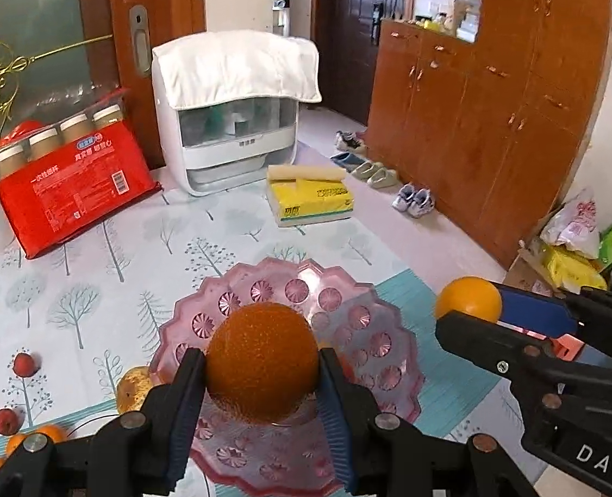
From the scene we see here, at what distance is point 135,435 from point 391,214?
617mm

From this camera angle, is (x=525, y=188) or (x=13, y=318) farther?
(x=525, y=188)

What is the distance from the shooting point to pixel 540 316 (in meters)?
0.14

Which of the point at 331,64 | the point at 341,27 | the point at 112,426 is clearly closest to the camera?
the point at 112,426

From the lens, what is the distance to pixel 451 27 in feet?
4.92

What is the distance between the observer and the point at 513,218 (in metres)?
1.57

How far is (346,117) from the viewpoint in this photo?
10.253 feet

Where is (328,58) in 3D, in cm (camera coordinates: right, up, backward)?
(29.1, 192.2, -299.6)

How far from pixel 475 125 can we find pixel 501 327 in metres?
1.86

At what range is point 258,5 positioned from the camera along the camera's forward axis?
59.6 cm

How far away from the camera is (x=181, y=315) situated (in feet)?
1.12

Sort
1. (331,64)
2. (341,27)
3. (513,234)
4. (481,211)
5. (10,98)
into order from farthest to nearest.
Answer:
(331,64), (341,27), (481,211), (513,234), (10,98)

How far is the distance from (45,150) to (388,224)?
2.068 feet

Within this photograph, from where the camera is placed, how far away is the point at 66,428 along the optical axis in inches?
10.59

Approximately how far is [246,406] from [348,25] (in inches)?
131.47

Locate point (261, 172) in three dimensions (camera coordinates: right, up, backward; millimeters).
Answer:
(-88, 156, -673)

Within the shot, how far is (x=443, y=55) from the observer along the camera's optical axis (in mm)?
1563

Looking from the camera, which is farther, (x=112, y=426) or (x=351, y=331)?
(x=351, y=331)

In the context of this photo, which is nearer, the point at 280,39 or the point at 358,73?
the point at 280,39

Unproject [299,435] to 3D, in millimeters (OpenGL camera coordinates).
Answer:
(-2, -193, -308)

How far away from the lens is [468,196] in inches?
71.21

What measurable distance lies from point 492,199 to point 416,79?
837 mm

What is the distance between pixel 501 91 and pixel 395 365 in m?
1.68
